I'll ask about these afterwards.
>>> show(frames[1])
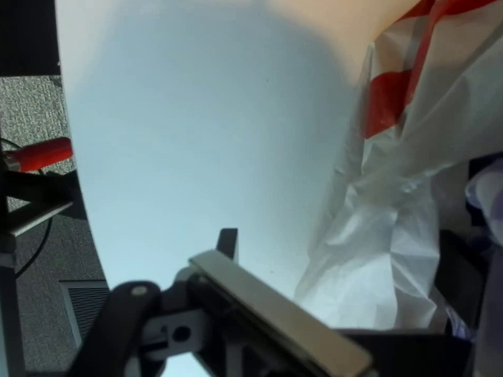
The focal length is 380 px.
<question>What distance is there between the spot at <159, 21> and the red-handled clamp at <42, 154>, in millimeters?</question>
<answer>About 219 millimeters</answer>
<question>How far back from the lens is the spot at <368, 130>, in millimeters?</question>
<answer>About 173 millimeters</answer>
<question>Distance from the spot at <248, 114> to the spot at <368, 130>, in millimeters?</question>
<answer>About 58 millimeters</answer>
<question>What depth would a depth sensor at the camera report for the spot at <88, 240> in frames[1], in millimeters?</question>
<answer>About 1129 millimeters</answer>
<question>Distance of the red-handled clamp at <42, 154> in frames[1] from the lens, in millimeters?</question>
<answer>About 341 millimeters</answer>
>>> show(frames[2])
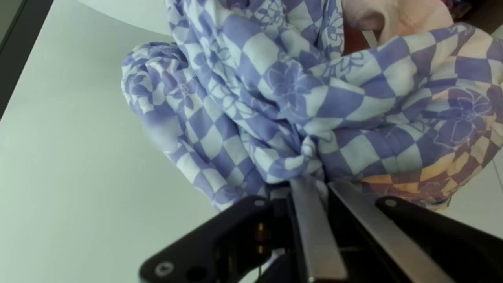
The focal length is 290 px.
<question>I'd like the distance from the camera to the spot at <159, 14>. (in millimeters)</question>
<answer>About 745 millimeters</answer>
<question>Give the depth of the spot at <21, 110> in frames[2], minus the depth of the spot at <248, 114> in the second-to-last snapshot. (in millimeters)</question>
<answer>909 millimeters</answer>
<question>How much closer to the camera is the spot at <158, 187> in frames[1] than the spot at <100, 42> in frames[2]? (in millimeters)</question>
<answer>1001 millimeters</answer>
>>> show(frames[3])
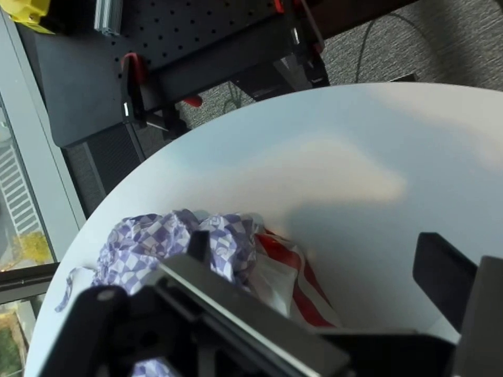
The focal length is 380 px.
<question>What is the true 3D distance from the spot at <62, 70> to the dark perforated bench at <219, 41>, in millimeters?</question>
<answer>About 280 millimeters</answer>
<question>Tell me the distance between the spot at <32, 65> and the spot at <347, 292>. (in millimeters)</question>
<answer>About 1802 millimeters</answer>
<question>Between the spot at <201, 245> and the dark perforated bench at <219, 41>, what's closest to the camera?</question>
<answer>The spot at <201, 245></answer>
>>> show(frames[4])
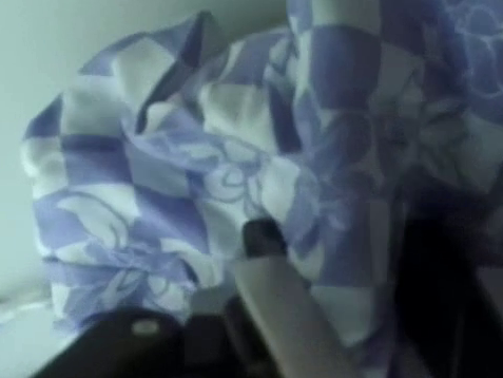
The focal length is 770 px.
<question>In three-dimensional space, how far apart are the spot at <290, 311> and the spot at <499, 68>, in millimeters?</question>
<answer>About 58 millimeters</answer>
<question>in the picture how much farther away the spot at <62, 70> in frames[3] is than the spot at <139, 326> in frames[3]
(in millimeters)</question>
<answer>About 497 millimeters</answer>
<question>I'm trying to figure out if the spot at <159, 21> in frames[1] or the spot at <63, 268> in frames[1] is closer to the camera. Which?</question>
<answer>The spot at <159, 21> in frames[1]</answer>
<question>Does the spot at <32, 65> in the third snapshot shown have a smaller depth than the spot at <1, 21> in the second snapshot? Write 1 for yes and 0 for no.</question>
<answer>0</answer>
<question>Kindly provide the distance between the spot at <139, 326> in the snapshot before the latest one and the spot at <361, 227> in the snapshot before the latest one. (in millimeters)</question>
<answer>About 359 millimeters</answer>
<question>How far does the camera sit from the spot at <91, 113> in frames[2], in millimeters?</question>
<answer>About 1079 millimeters</answer>
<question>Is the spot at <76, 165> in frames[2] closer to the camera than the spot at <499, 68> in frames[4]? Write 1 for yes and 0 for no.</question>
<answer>0</answer>
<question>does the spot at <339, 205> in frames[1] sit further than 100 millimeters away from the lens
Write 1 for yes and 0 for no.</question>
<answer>1</answer>
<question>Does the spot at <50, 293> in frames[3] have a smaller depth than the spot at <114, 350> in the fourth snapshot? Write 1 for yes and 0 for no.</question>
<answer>0</answer>
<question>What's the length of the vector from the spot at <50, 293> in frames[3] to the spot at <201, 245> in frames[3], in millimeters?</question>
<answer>About 565 millimeters</answer>
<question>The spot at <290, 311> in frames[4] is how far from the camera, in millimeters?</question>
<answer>About 118 millimeters</answer>
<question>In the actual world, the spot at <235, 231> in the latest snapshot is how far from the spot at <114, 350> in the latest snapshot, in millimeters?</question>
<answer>About 50 millimeters</answer>
